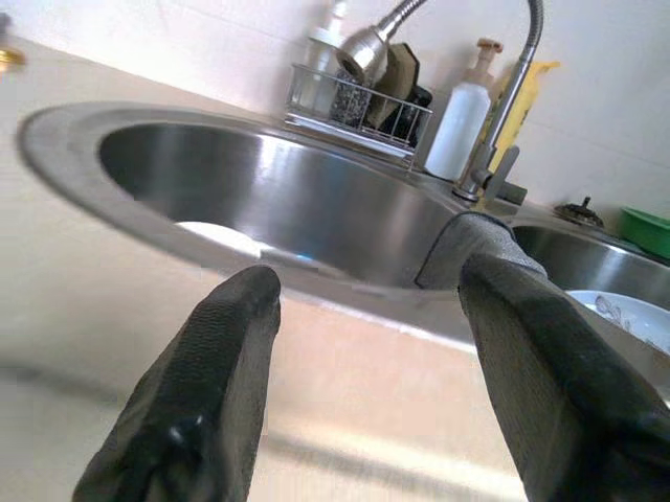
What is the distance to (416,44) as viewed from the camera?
61.6cm

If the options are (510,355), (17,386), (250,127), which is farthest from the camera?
(250,127)

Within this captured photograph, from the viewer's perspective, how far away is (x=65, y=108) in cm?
36.0

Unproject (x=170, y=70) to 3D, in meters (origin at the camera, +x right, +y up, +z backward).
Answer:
(-0.250, 0.262, -0.639)

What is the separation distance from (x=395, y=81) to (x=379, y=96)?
2.9 cm

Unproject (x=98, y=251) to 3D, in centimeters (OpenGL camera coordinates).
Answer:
(-9.9, -0.3, -17.6)

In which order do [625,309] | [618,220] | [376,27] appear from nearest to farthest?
[376,27], [625,309], [618,220]

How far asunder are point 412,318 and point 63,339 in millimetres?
144

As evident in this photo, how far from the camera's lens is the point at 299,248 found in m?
0.606

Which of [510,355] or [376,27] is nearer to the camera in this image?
[510,355]

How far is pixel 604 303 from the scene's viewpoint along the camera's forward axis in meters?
0.482

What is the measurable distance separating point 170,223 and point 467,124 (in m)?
0.484

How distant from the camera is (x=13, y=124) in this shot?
0.287 m

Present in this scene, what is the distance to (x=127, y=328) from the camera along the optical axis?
13.8 cm

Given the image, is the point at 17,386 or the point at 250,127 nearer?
the point at 17,386

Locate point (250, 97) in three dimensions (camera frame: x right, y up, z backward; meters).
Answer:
(-0.130, 0.224, -0.649)

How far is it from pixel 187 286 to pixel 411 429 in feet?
0.332

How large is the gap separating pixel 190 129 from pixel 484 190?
368mm

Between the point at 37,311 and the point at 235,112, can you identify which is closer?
the point at 37,311

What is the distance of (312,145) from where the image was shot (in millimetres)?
578

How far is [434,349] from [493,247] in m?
0.242

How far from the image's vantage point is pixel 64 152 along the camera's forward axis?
0.886 feet

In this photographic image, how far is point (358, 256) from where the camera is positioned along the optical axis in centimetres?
59.5
